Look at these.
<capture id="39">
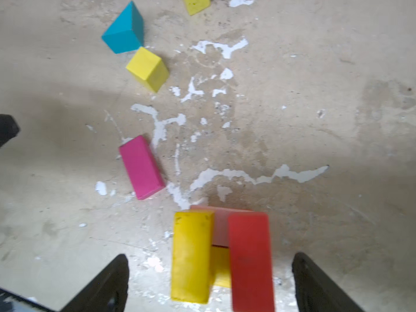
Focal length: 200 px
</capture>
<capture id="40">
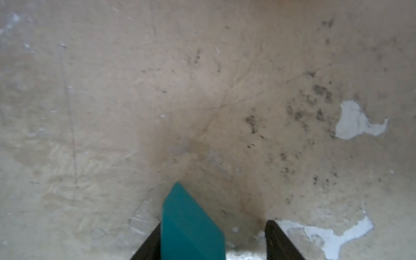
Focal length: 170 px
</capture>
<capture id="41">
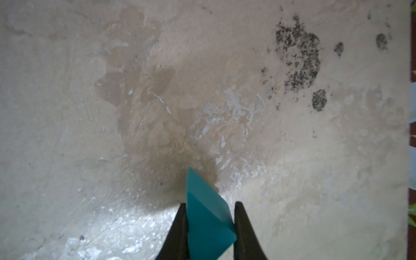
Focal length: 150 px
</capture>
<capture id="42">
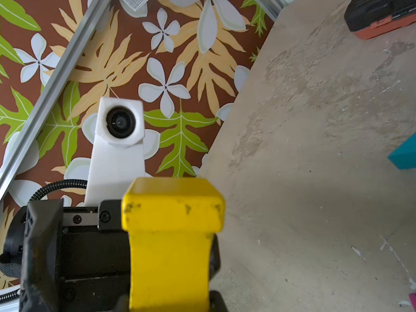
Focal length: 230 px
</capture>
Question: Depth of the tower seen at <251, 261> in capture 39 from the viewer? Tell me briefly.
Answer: 13.6 cm.

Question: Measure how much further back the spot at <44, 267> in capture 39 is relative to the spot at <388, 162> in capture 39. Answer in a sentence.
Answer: That's about 3.3 cm.

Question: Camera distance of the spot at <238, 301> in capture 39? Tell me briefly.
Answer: Around 13.3 cm.

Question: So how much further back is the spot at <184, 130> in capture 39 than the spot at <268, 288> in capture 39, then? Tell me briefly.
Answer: Just about 9.6 cm.

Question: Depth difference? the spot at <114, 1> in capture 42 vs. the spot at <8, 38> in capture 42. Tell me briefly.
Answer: 11.0 cm more distance.

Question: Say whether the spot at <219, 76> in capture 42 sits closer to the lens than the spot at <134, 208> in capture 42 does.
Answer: No

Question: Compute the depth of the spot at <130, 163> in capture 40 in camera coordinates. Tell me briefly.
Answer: Around 9.9 cm.

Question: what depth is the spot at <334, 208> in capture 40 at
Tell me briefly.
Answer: Estimated at 9.7 cm.

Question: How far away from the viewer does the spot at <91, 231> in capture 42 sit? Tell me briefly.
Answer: Estimated at 15.2 cm.

